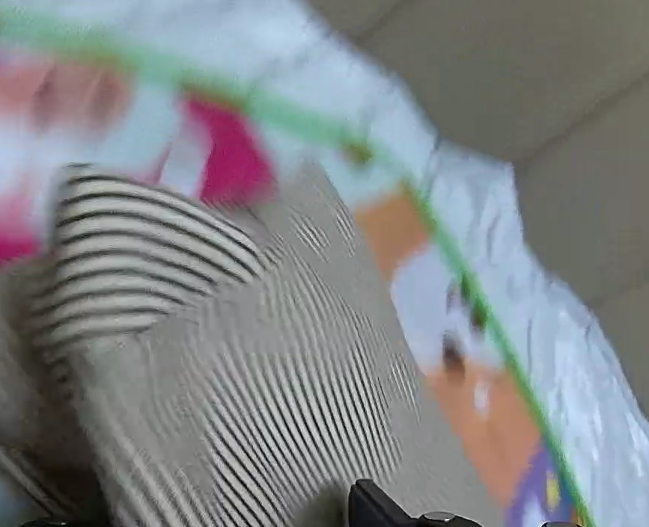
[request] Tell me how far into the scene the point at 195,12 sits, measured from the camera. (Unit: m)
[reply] Approximately 0.337 m.
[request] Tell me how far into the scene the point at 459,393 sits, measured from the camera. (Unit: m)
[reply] Approximately 0.307 m.
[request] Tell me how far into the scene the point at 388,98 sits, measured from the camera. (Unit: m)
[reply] Approximately 0.459 m.
